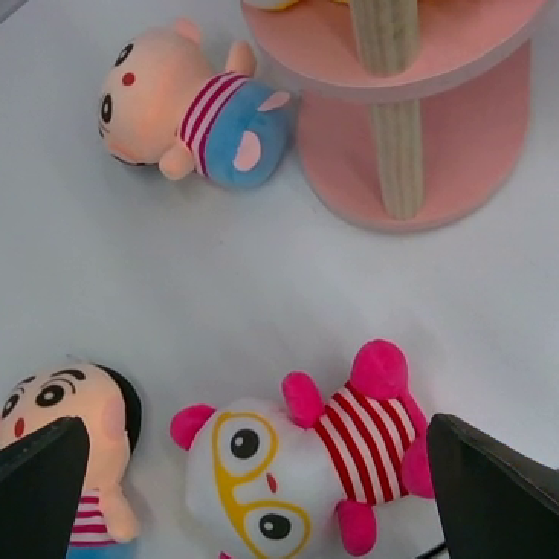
Sweeping a ruler's edge bottom-to-top across the picture, which object does it meet first, the blue-bottomed doll at (190, 118) or the pink toy at (287, 469)? the pink toy
If the blue-bottomed doll at (190, 118) is to end up where the pink toy at (287, 469) is now, must it go left or right in the camera view? right
If a banner gradually covered the image from the top down, which of the blue-bottomed doll at (190, 118) or the pink toy at (287, 469) would be hidden first? the blue-bottomed doll
Gripper shoves the blue-bottomed doll at (190, 118) sideways, camera view: which way does it go, right or left? left
